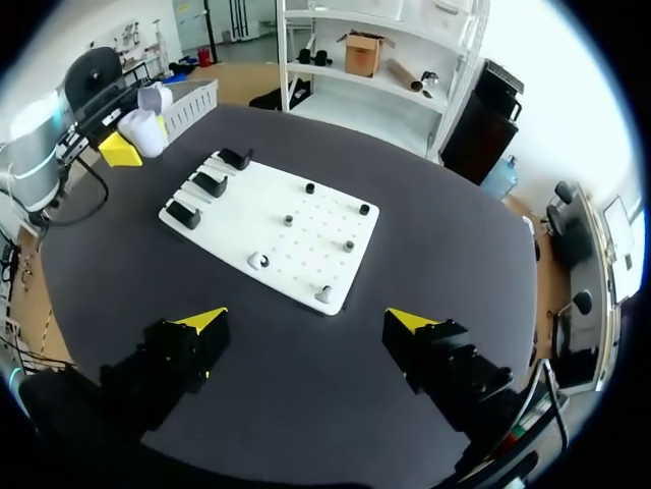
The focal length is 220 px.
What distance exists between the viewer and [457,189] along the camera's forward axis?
32.8 centimetres

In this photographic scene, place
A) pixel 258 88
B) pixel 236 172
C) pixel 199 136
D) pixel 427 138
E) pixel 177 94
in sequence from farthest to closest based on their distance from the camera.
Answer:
1. pixel 258 88
2. pixel 427 138
3. pixel 177 94
4. pixel 199 136
5. pixel 236 172

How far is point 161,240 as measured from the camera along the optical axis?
0.847ft

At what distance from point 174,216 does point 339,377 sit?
28.6 cm

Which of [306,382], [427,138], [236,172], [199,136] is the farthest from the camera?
[427,138]

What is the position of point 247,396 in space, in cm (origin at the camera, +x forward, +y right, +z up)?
(17.5, -6.9, -17.0)

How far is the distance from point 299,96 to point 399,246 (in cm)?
177.0

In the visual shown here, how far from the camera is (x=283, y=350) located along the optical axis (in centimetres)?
20.4

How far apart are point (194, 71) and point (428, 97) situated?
13.744 feet

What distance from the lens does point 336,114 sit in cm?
144.7

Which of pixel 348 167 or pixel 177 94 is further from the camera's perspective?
pixel 177 94

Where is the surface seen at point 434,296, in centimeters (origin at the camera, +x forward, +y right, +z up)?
(23.5, 15.5, -7.6)

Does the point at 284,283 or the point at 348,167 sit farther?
the point at 348,167

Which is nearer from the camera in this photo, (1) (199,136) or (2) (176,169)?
(2) (176,169)

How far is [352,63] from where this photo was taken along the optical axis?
0.93 m

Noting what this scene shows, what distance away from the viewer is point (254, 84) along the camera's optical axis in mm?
2104

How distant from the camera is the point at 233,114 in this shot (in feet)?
1.38

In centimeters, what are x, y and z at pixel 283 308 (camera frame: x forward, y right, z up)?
(22.7, -3.2, -7.7)

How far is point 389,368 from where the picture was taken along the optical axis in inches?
7.70

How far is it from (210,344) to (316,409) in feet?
0.56

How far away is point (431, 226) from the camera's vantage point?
0.29 meters

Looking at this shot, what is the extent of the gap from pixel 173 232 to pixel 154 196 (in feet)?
0.35

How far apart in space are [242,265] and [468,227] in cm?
34.7
